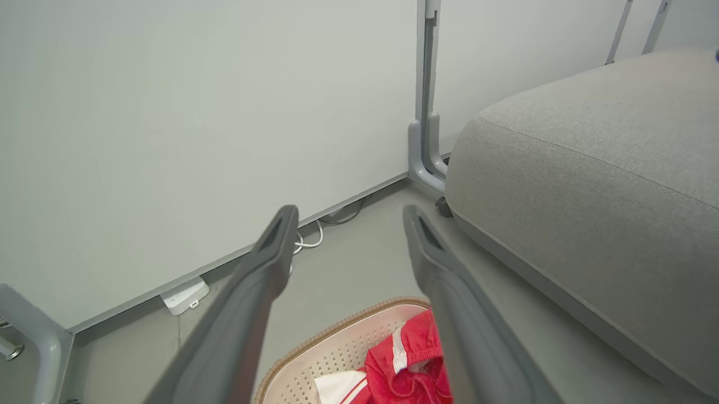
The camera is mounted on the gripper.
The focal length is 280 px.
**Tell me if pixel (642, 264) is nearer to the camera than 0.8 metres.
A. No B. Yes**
B.

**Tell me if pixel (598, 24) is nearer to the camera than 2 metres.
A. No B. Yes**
B.

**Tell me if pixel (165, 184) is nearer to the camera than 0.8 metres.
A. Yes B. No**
A.

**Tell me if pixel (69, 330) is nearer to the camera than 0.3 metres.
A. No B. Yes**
A.

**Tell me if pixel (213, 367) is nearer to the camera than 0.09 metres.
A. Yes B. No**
A.

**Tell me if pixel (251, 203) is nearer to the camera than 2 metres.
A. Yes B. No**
A.

